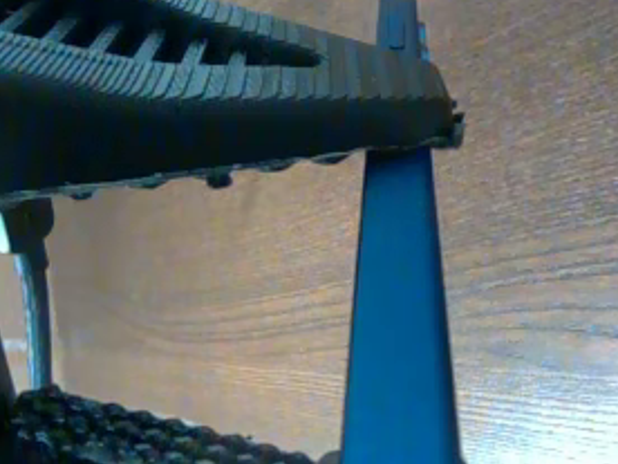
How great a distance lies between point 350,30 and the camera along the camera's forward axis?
0.30m

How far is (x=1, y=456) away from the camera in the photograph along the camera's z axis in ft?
0.47

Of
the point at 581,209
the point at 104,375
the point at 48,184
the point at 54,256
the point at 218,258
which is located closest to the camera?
the point at 48,184

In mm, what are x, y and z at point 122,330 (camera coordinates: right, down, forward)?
(-155, 83, 645)

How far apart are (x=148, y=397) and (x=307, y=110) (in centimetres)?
54.8

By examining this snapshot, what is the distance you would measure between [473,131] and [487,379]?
8.7 centimetres

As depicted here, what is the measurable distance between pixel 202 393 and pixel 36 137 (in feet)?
1.45

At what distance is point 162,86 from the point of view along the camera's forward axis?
71mm

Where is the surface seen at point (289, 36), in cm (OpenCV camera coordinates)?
(-0.2, -2.4, 8.9)

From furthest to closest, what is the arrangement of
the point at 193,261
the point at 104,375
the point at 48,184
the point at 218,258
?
the point at 104,375 → the point at 193,261 → the point at 218,258 → the point at 48,184

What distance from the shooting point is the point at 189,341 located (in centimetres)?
50.1

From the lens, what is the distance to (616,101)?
19.2 centimetres

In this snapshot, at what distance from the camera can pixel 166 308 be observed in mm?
536

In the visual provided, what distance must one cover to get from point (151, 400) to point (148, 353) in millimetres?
38

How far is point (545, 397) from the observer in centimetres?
22.6

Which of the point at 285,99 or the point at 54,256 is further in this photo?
the point at 54,256

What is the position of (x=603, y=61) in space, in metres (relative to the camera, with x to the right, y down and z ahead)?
(0.083, -0.048, 0.195)

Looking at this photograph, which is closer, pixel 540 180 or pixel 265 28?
pixel 265 28

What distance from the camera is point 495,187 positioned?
23.7cm

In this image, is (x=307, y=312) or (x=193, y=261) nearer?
(x=307, y=312)

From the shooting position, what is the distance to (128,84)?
68 millimetres

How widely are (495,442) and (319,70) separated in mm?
199
